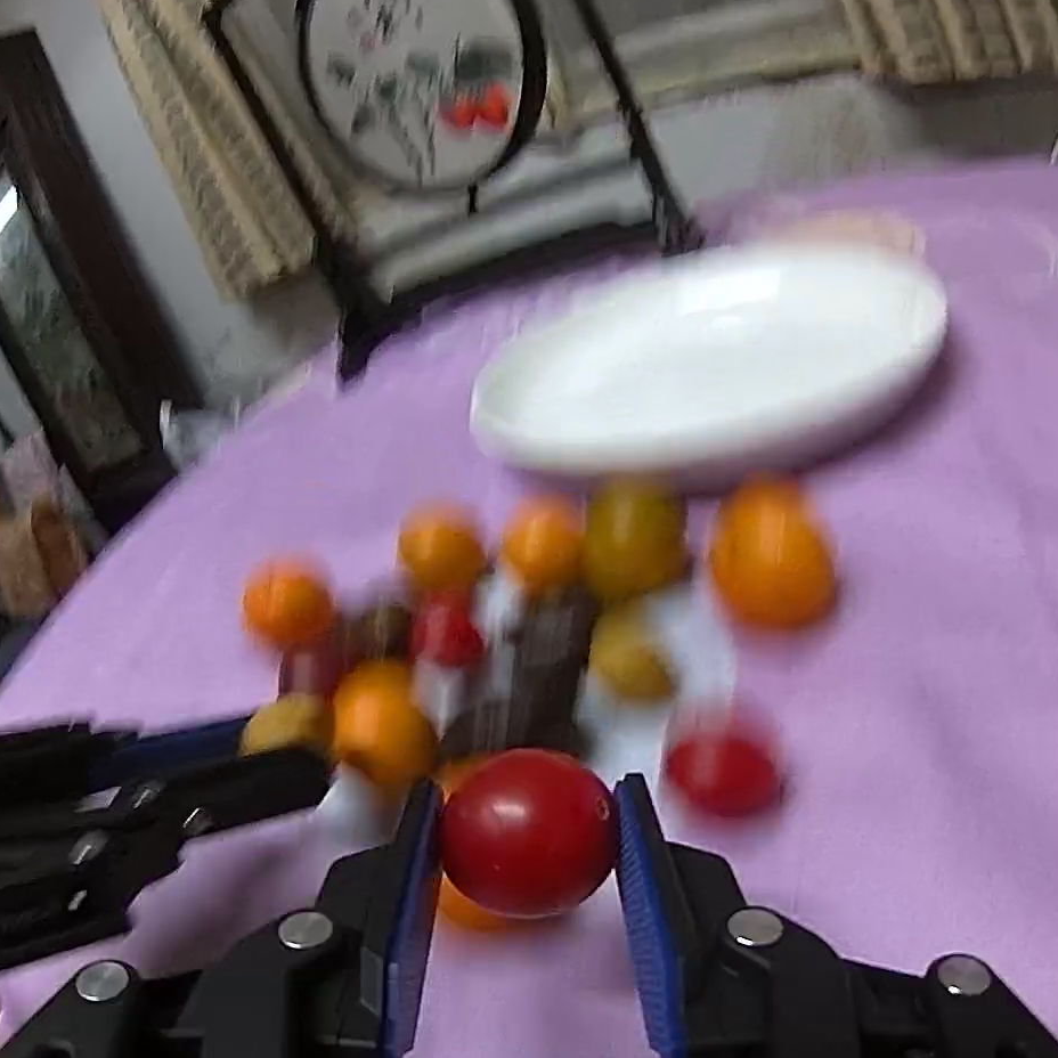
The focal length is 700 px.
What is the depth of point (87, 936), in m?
0.098
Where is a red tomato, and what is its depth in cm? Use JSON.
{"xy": [527, 832], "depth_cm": 10.6}
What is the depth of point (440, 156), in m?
0.542
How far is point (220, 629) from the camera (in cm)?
36.6
